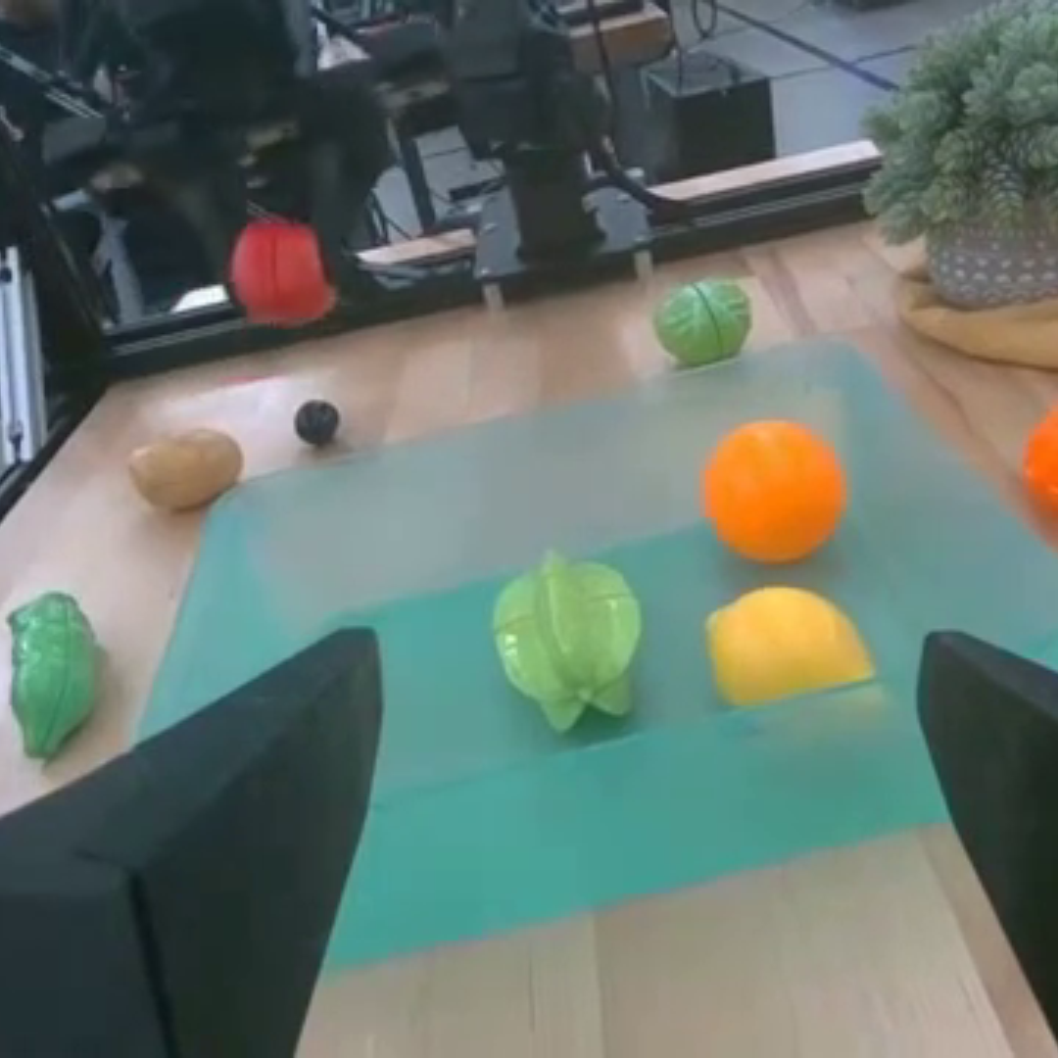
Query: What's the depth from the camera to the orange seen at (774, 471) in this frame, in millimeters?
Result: 349mm
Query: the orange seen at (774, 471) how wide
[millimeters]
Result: 52mm
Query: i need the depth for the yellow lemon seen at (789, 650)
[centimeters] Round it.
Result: 29cm
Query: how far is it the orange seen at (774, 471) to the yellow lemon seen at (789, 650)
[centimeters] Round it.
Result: 8cm
